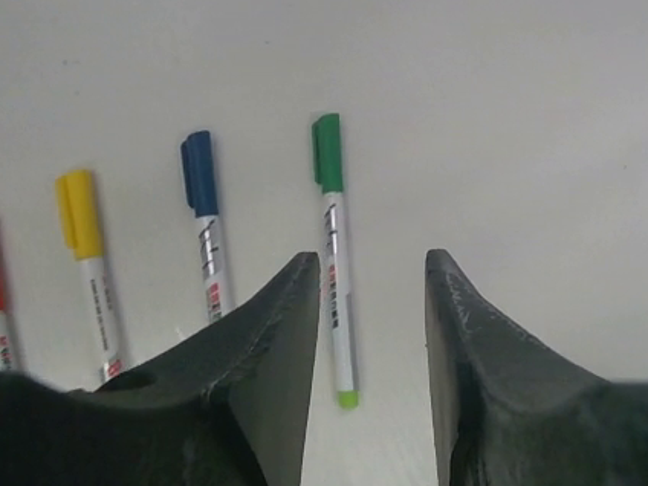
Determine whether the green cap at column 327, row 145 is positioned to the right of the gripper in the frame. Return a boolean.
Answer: false
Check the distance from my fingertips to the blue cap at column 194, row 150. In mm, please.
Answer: around 166 mm
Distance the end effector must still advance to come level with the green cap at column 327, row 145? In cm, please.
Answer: around 13.1 cm
